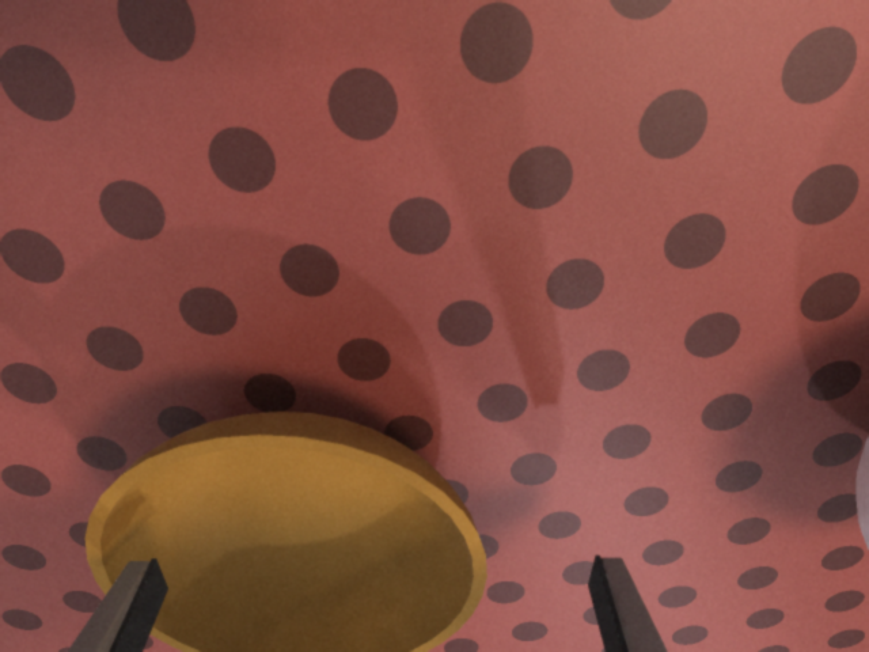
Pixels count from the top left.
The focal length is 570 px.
the bowl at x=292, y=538 offset from gripper (L/R): 0.025 m left.
TCP advance needed to reach the bowl: 0.021 m.
L/R of point x=76, y=72 w.r.t. gripper: Left.
fingertip distance (point x=478, y=645): 0.087 m.
point x=378, y=637 offset from the gripper tips along pointing direction: 0.007 m.
